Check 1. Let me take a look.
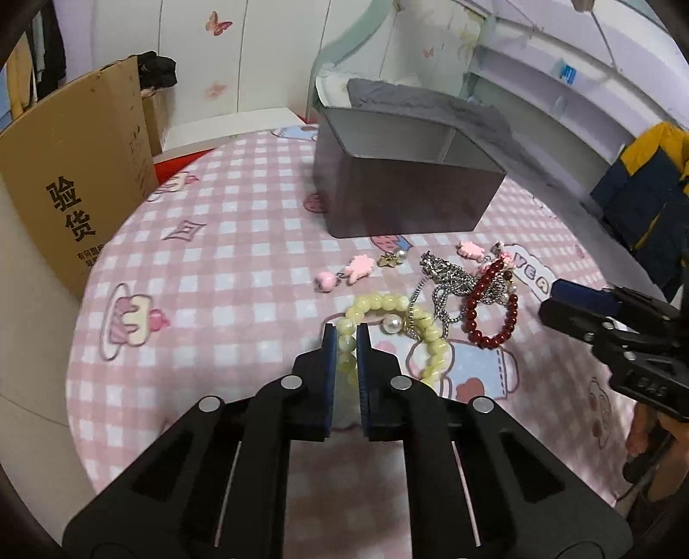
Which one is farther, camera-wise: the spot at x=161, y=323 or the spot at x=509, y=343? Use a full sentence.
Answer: Looking at the spot at x=161, y=323 and the spot at x=509, y=343, the one further back is the spot at x=509, y=343.
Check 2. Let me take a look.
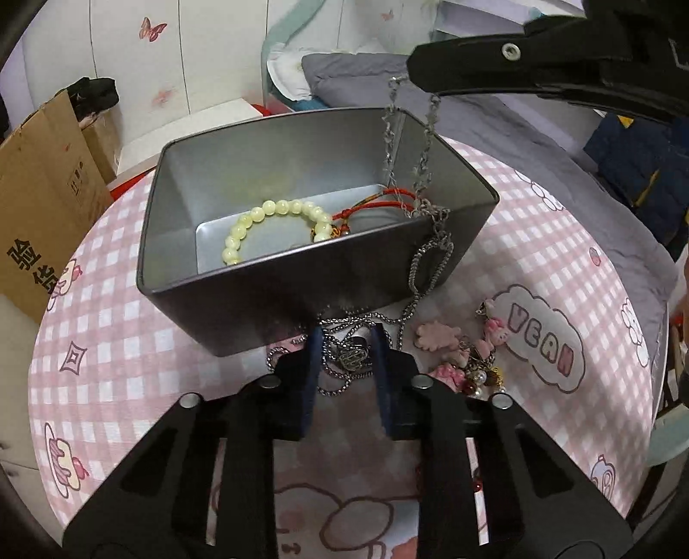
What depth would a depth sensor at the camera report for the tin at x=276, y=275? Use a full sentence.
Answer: The tin at x=276, y=275 appears at a camera distance of 79 mm.
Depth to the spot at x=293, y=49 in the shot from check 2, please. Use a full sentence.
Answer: The range from the camera to the spot at x=293, y=49 in the shot from check 2 is 936 mm.
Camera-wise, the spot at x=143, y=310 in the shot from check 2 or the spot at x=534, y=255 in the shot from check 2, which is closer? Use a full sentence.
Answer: Between the spot at x=143, y=310 in the shot from check 2 and the spot at x=534, y=255 in the shot from check 2, the one closer to the camera is the spot at x=143, y=310 in the shot from check 2.
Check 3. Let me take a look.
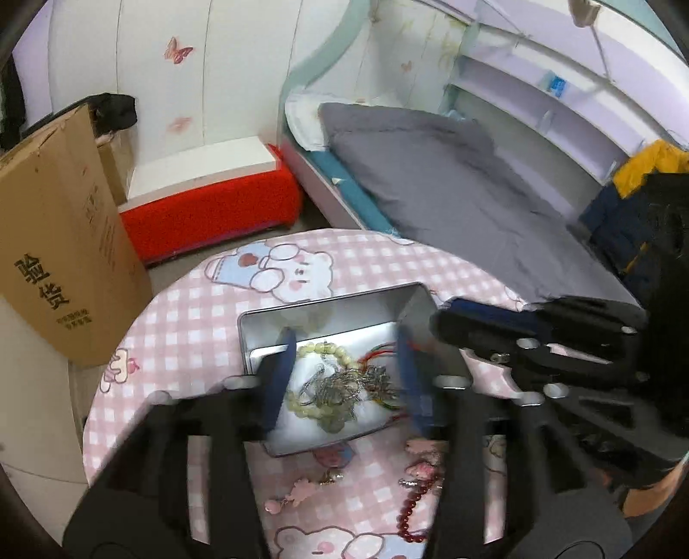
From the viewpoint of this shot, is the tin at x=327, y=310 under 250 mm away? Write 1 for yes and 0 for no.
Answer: 1
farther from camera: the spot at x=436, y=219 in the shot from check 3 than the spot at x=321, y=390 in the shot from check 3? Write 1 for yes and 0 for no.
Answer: 1
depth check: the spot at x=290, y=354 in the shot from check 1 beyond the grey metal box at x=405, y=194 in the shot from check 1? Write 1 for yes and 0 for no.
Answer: 0
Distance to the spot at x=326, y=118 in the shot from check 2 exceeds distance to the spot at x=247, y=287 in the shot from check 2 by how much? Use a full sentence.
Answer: The spot at x=326, y=118 in the shot from check 2 is more remote from the camera than the spot at x=247, y=287 in the shot from check 2 by 56 mm.
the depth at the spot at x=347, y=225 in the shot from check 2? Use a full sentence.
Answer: The image puts the spot at x=347, y=225 in the shot from check 2 at a depth of 165 mm.
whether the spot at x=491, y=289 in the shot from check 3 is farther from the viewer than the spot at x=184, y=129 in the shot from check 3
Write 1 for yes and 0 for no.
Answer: 0
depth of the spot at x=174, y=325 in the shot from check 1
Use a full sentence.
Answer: The estimated depth of the spot at x=174, y=325 in the shot from check 1 from the camera is 126 mm.
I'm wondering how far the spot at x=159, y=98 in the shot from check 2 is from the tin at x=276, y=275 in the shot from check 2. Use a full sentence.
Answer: The real-world distance between the tin at x=276, y=275 in the shot from check 2 and the spot at x=159, y=98 in the shot from check 2 is approximately 1280 mm.
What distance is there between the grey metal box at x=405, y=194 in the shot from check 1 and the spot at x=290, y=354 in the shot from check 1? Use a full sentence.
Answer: The estimated distance from the spot at x=290, y=354 in the shot from check 1 to the grey metal box at x=405, y=194 in the shot from check 1 is 125 mm.
